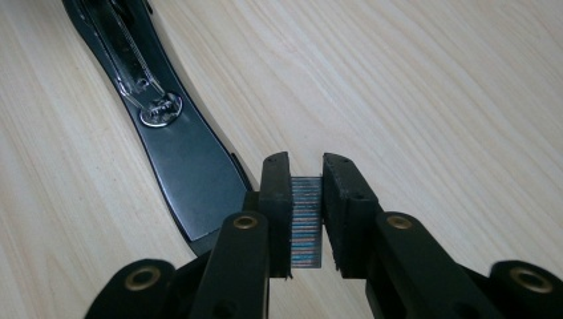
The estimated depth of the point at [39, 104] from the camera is 20.2 centimeters.
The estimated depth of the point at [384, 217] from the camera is 7.1 centimeters.
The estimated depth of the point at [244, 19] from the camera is 21.7 centimeters.
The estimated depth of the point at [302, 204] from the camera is 9.7 centimeters.
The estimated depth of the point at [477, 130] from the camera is 19.7 centimeters.
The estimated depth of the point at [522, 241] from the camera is 18.0 centimeters.
